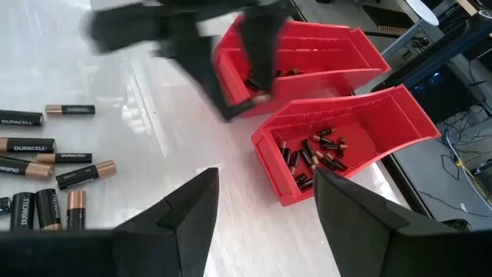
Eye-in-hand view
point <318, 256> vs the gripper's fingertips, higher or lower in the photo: lower
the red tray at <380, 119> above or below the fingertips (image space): above
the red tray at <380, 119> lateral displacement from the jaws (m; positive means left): -0.239
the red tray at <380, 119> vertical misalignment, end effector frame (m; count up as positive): -0.075
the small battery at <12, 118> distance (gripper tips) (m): 0.261
